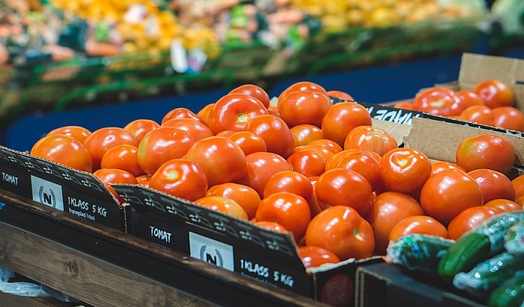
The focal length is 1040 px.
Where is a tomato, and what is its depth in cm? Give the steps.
Pixel: (341, 233)
Opposite edges: (309, 222), (374, 243)
Size in pixels = √((374 − 309)² + (243 − 222)²) = 68 px
True size ≈ 7.1 cm
Depth = focal length × true size / size in pixels = 1040 × 7.1 / 68 = 108.6 cm
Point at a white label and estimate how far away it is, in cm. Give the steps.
Pixel: (211, 251)
Opposite edges: (189, 239), (233, 262)
Size in pixels = √((233 − 189)² + (262 − 239)²) = 50 px
True size ≈ 5.1 cm
Depth = focal length × true size / size in pixels = 1040 × 5.1 / 50 = 106.1 cm
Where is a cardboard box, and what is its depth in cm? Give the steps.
Pixel: (236, 245)
Opposite edges: (115, 189), (353, 290)
Size in pixels = √((353 − 115)² + (290 − 189)²) = 259 px
True size ≈ 25.8 cm
Depth = focal length × true size / size in pixels = 1040 × 25.8 / 259 = 103.6 cm
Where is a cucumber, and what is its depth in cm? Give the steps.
Pixel: (418, 251)
Opposite edges: (386, 254), (452, 243)
Size in pixels = √((452 − 386)² + (254 − 243)²) = 67 px
True size ≈ 6.1 cm
Depth = focal length × true size / size in pixels = 1040 × 6.1 / 67 = 94.7 cm
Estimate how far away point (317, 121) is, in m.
1.416
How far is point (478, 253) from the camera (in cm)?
93.6
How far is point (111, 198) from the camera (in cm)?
114.5
